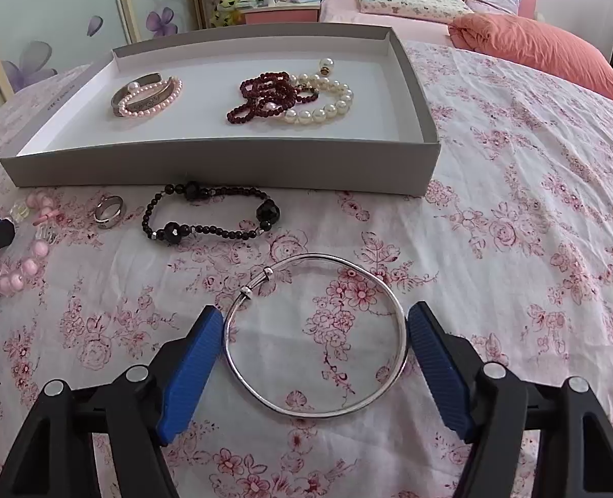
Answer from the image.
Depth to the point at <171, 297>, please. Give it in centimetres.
13.0
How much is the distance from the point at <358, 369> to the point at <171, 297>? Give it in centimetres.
8.4
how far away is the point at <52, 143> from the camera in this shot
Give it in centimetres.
21.4
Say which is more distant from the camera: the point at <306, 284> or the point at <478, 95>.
point at <478, 95>
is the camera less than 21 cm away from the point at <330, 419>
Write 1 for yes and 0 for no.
1
